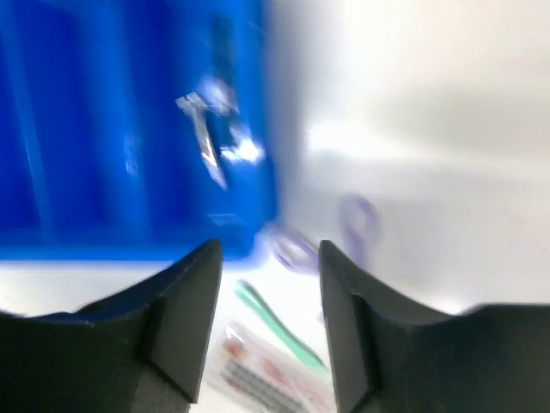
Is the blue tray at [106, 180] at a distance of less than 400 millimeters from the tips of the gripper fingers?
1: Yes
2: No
1
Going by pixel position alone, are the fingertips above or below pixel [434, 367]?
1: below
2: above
2
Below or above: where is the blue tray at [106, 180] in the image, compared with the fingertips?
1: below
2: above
2
